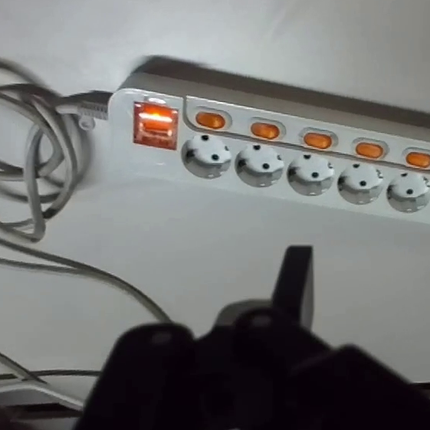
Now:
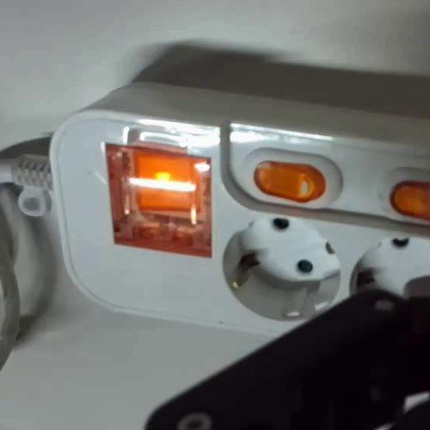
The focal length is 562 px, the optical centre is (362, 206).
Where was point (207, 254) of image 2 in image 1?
[174, 148]
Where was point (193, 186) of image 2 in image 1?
[170, 120]
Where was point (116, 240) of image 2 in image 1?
[134, 141]
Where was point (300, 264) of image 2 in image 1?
[213, 156]
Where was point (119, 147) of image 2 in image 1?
[139, 103]
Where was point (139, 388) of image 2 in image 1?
[127, 221]
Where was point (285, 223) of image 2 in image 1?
[207, 137]
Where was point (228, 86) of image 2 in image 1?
[181, 75]
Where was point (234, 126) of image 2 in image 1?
[188, 97]
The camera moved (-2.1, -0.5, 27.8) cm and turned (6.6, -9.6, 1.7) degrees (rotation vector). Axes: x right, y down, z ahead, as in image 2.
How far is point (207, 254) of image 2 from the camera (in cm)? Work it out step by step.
Same point in image 1: (174, 148)
Lens distortion: small
Corrected for the turn = (174, 148) rotated by (-6.6, 9.6, -1.7) degrees = (274, 218)
Parallax in x = 274 − 207 = 67 px
Pixels from centre = 274 − 362 = -88 px
Depth = (focal length × move right − pixels from centre × move ahead) ÷ parallax = (562 × (-2.1) − (-88) × 27.8) ÷ 67 = (-1180.2 − (-2446.4)) ÷ 67 = 1266.2 ÷ 67 = 18.9 cm
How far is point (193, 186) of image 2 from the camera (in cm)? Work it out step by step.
Same point in image 1: (170, 120)
Lens distortion: small
Corrected for the turn = (170, 120) rotated by (-6.6, 9.6, -1.7) degrees = (270, 192)
Parallax in x = 270 − 193 = 77 px
Pixels from centre = 270 − 362 = -92 px
Depth = (focal length × move right − pixels from centre × move ahead) ÷ parallax = (562 × (-2.1) − (-92) × 27.8) ÷ 77 = (-1180.2 − (-2557.6)) ÷ 77 = 1377.4 ÷ 77 = 17.9 cm
